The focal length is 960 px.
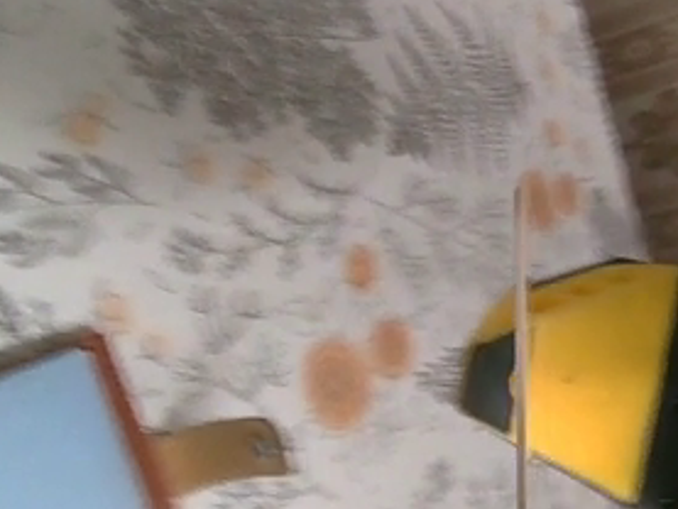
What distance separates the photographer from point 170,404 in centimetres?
33.7

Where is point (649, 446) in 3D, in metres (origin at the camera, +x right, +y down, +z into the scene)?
(0.073, 0.045, 0.216)

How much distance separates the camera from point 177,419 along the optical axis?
0.34 m

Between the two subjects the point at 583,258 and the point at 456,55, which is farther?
the point at 583,258

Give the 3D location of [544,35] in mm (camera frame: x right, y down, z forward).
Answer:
(134, -143, 612)

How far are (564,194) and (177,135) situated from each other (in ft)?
0.98

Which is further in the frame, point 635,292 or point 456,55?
point 456,55

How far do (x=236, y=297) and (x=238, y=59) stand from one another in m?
0.10

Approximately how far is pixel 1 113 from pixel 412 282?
0.20m

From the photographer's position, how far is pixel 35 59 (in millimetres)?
328

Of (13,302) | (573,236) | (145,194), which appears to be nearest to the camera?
(13,302)

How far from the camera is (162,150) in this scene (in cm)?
35.8

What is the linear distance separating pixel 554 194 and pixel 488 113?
2.96 inches

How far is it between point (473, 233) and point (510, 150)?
0.244ft

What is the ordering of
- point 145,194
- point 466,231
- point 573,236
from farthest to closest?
point 573,236, point 466,231, point 145,194

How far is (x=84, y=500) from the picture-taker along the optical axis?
296 mm

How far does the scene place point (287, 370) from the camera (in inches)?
14.96

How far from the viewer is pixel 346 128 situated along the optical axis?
0.44m

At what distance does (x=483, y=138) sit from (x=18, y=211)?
28.5cm

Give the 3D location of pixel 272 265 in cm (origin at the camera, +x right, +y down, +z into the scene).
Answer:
(-2.5, 0.5, 38.6)

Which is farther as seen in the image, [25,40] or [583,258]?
[583,258]

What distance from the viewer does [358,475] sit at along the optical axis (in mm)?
397

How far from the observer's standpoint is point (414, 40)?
1.629ft
